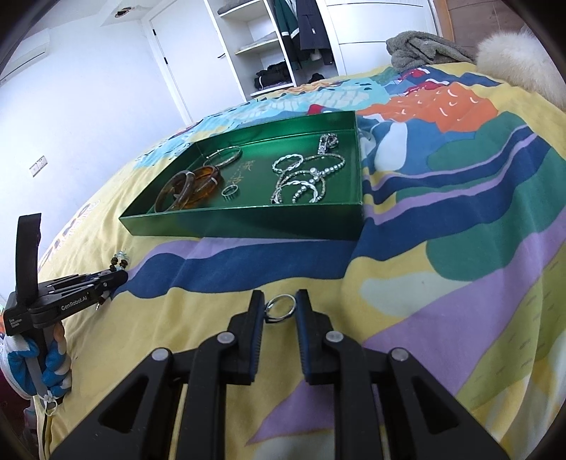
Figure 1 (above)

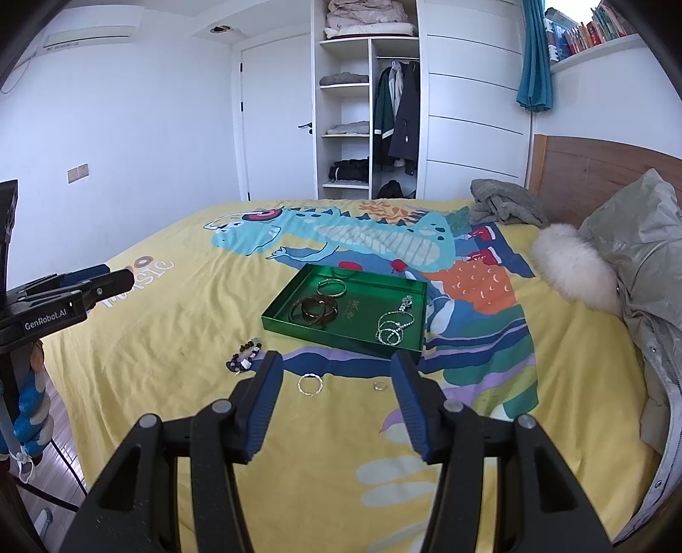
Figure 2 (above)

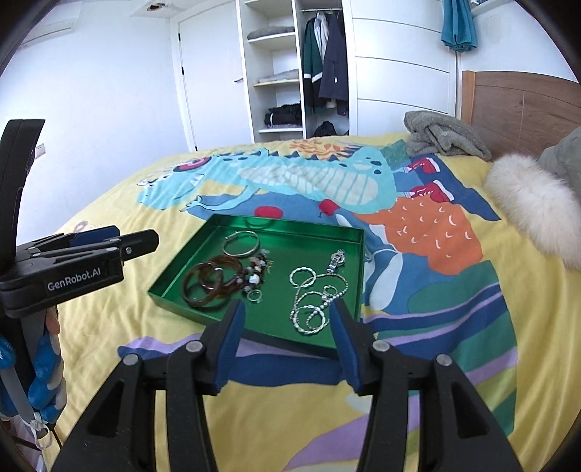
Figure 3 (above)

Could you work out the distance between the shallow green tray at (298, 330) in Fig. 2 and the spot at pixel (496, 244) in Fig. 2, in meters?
0.632 metres
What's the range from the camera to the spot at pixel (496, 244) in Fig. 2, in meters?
0.686 metres
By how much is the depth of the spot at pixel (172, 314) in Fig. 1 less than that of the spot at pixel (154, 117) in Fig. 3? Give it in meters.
1.587 metres
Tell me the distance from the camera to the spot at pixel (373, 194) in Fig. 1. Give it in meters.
0.165 metres
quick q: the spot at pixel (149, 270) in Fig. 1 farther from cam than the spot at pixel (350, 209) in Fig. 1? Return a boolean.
True
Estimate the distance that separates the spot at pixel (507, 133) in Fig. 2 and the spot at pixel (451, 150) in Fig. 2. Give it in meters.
0.414 metres
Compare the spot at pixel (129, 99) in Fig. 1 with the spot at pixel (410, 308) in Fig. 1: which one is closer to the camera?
The spot at pixel (410, 308) in Fig. 1
